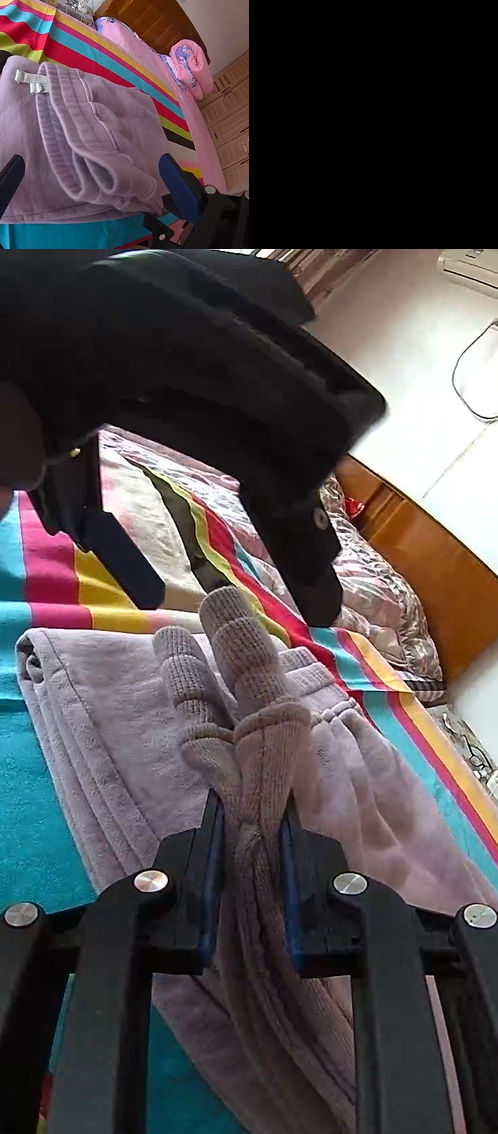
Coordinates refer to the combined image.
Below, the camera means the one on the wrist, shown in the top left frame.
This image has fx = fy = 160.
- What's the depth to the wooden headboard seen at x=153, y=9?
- 127.0 cm.
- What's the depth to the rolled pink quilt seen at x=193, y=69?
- 147.7 cm.
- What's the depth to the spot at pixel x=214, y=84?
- 265.1 cm.
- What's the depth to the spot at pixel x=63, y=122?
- 16.1 cm.
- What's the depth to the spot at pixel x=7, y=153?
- 12.5 cm.
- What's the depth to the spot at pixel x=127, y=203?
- 14.9 cm.
